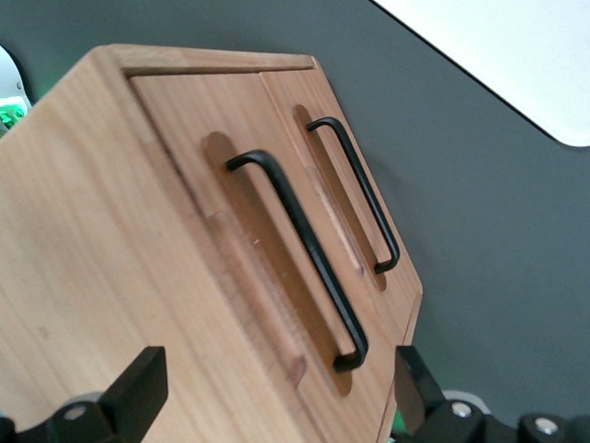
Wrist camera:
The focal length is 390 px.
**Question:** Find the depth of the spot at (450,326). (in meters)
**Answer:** 0.536

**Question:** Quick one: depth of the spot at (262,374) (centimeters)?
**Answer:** 22.5

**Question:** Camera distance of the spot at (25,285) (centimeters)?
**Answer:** 29.1

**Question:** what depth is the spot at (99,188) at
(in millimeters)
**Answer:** 226

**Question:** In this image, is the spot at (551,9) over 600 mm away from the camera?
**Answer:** no

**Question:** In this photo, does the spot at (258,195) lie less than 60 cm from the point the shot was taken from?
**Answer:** yes

